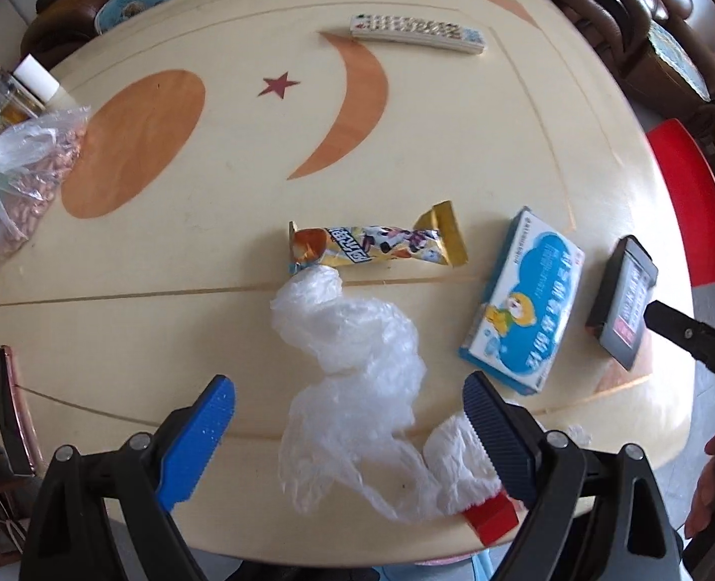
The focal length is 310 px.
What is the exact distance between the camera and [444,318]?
0.20 meters

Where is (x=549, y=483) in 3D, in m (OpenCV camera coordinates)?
(0.045, 0.044, 0.051)

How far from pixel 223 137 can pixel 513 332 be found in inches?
10.38

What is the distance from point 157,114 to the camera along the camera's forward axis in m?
0.23

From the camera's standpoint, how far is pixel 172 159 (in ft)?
0.71

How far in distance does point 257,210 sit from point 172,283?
84mm

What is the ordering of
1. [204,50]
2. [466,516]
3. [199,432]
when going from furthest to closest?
[204,50], [466,516], [199,432]

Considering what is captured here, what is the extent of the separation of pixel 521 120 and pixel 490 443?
0.27m

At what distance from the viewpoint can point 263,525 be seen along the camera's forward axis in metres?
0.17

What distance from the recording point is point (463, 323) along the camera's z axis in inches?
7.69

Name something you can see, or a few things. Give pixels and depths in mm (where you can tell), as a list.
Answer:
- white tissue wad [452,459]: 149 mm
- cream table [251,182]: 212 mm
- remote control [416,32]: 225 mm
- yellow snack wrapper [376,245]: 171 mm
- crumpled clear plastic bag [351,373]
- black carton [622,302]

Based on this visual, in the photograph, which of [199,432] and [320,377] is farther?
[320,377]

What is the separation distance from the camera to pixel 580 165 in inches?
8.64

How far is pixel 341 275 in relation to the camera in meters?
0.20

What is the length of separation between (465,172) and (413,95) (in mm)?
87

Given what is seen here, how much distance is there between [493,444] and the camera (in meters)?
0.08

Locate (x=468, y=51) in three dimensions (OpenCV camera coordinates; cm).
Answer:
(11.6, -24.8, 23.4)

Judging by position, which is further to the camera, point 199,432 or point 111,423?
point 111,423
